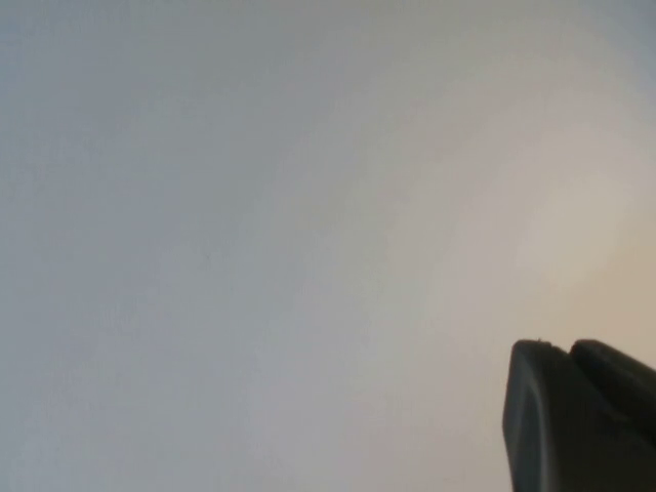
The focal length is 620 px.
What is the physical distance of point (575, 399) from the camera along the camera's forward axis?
86 mm

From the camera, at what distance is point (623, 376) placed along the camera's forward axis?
0.306ft

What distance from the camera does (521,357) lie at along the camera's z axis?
0.105 metres

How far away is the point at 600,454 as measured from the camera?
0.070 m

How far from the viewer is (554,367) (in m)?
0.096

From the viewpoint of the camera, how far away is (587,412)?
0.267 feet

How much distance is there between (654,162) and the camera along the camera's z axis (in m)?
0.521

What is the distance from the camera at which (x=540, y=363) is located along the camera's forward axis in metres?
0.098

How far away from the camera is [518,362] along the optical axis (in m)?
0.107
